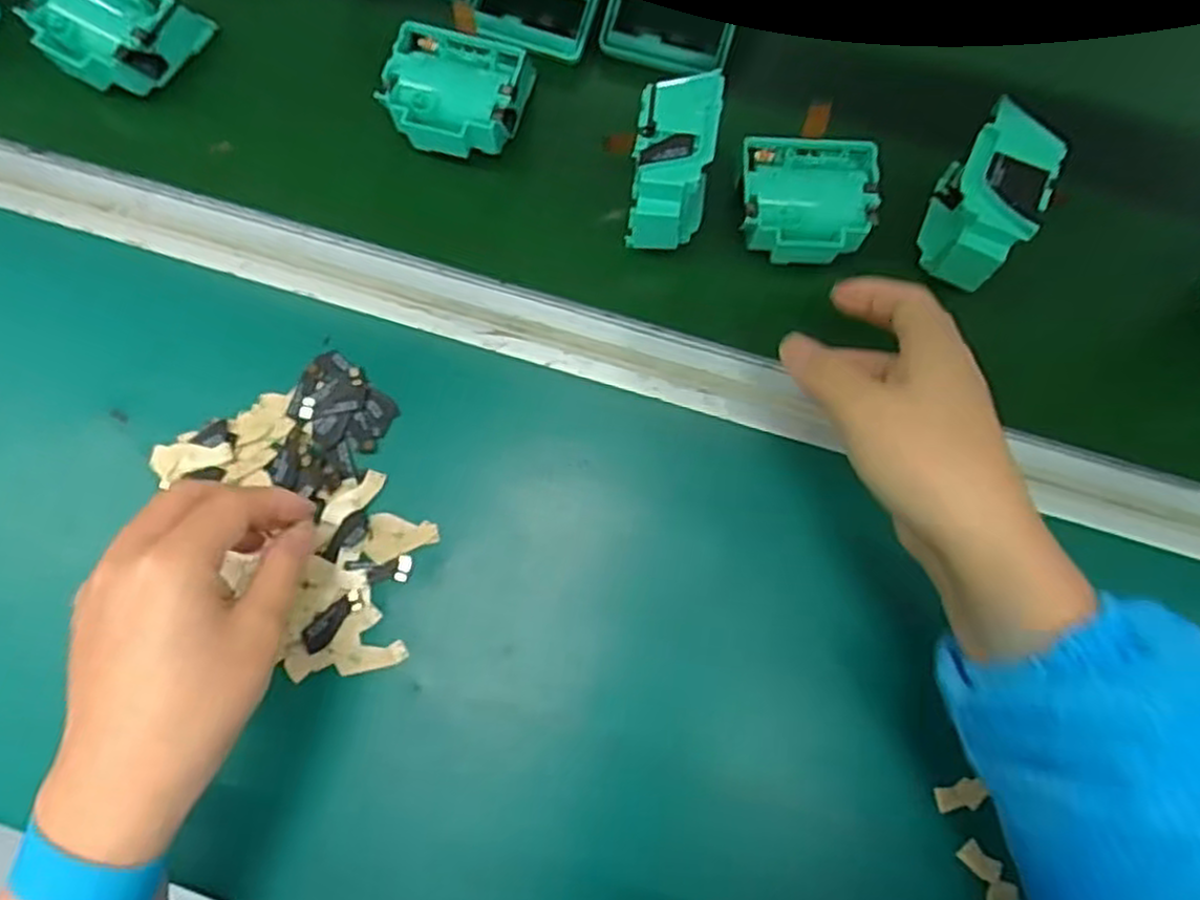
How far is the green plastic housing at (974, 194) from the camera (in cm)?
41.8
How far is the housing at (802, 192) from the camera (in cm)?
43.4
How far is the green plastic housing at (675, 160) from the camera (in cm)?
42.7
